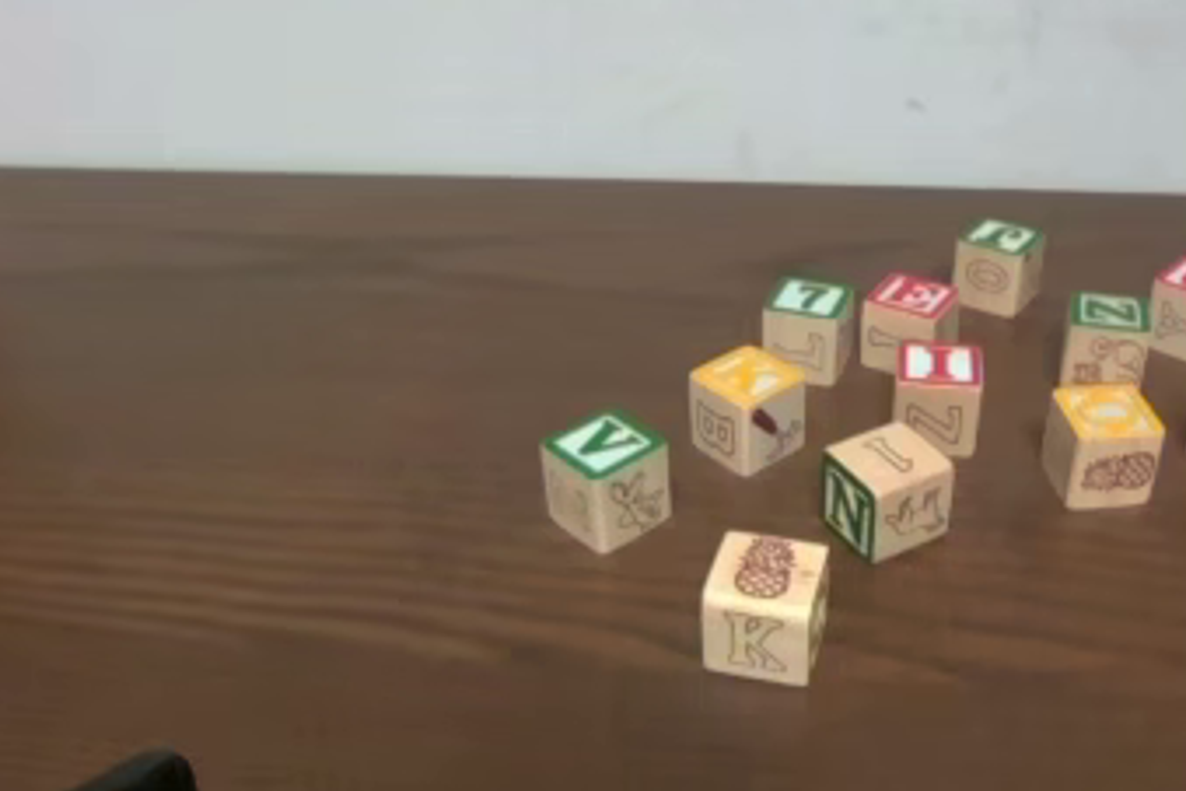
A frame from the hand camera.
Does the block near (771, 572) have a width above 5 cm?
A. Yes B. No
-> B.
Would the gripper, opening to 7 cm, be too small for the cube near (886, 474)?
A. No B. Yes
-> A.
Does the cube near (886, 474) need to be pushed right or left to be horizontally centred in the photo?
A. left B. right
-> A.
